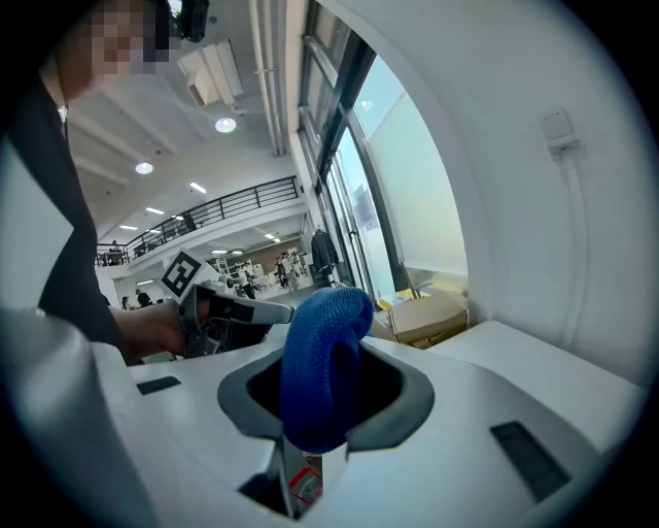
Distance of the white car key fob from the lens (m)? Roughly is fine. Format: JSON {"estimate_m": null}
